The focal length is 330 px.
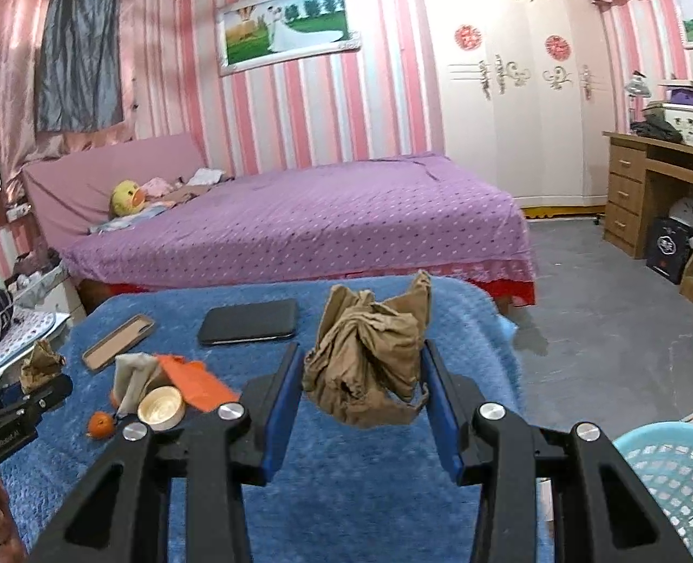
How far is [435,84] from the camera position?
209.5 centimetres

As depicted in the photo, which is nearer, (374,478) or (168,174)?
(374,478)

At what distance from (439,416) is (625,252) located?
2.25 metres

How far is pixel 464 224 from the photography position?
39.24 inches

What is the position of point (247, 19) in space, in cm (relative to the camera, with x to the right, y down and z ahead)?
(-95.1, -239.1, 228.2)

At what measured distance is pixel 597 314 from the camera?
1106mm

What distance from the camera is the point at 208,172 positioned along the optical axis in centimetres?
274.8

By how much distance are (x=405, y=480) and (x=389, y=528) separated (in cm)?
4.7

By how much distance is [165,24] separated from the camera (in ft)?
6.96

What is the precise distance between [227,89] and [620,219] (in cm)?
336.6

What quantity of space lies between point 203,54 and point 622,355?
375.4cm

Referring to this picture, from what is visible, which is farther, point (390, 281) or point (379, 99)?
point (379, 99)

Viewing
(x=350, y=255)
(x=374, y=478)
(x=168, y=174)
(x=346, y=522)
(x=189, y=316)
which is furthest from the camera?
(x=168, y=174)

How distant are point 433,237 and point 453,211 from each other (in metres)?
0.11

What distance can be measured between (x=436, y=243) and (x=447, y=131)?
146.8cm

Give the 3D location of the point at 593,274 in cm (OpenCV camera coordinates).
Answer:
(129.1, -1.8, 140.1)

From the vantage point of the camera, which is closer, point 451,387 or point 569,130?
point 451,387

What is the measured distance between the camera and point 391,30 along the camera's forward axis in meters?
2.27

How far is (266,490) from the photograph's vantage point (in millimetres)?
245

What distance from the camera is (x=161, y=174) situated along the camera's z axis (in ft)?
7.47

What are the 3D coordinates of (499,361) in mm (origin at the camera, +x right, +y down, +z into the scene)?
(195, 105, 387)

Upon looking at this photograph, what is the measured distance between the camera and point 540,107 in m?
1.91

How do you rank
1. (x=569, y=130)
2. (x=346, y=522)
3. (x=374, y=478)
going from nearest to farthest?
(x=346, y=522) < (x=374, y=478) < (x=569, y=130)
